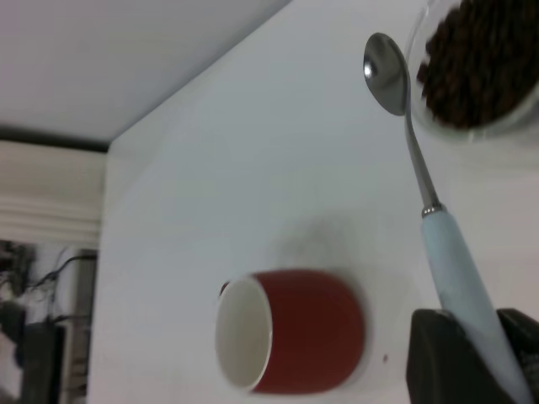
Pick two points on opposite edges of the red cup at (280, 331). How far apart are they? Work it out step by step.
True size ~ 11.1 cm
Edge pixels: (216, 331), (363, 331)
Apparent size = 363 - 216 = 147 px
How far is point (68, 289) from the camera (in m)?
1.348
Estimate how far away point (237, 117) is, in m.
0.581
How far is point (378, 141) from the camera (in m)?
0.397
